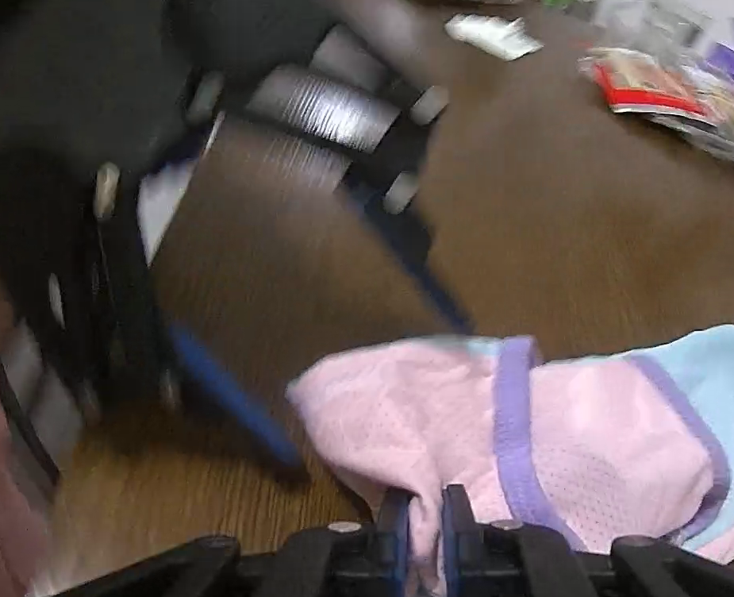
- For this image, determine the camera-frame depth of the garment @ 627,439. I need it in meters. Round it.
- Approximately 0.19 meters.
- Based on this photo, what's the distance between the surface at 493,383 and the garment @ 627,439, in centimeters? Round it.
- Around 5 centimeters.
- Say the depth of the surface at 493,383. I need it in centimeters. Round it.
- About 19 centimeters from the camera.
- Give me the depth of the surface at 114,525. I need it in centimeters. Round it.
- Approximately 17 centimeters.
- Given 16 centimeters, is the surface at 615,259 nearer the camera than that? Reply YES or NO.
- NO
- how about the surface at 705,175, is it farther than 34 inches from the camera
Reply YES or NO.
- NO
